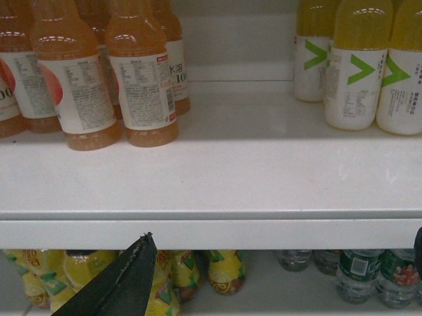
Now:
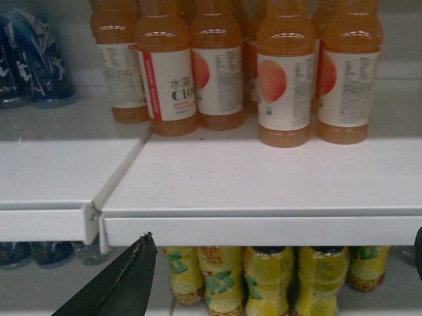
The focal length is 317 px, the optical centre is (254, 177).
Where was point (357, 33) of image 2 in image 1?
[123, 36]
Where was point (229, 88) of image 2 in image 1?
[39, 92]
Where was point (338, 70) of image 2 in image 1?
[117, 74]
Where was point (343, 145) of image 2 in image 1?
[144, 148]
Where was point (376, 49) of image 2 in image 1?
[150, 52]
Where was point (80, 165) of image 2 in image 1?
out of view
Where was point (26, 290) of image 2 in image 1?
out of view
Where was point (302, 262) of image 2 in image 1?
hidden
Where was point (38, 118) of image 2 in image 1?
out of view
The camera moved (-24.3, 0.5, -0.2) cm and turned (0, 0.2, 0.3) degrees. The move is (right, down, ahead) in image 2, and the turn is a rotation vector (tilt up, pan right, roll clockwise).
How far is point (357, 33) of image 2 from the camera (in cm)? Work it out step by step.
Match in image 1: (123, 36)
Lens distortion: small
Without the rotation = (123, 36) rotated by (0, -0.2, -0.3) degrees = (121, 36)
Shift in x = 121 - 357 = -236 px
Pixels from centre = 121 - 254 = -133 px
Depth = (focal length * move right - pixels from centre * move ahead) / shift = (317 * (-24.3) - (-133) * (-0.2)) / (-236) = (-7703.1 - 26.6) / (-236) = -7729.7 / (-236) = 32.8 cm
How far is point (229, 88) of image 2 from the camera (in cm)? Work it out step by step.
Match in image 1: (39, 92)
Lens distortion: small
Without the rotation = (39, 92) rotated by (0, -0.2, -0.3) degrees = (37, 93)
Shift in x = 37 - 229 = -192 px
Pixels from centre = 37 - 254 = -217 px
Depth = (focal length * move right - pixels from centre * move ahead) / shift = (317 * (-24.3) - (-217) * (-0.2)) / (-192) = (-7703.1 - 43.4) / (-192) = -7746.5 / (-192) = 40.3 cm
